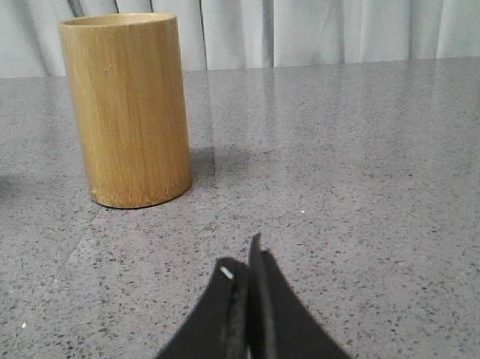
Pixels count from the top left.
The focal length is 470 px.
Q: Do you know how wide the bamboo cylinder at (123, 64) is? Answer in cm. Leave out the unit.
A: 7.6
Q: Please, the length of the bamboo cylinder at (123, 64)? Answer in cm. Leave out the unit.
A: 15.0
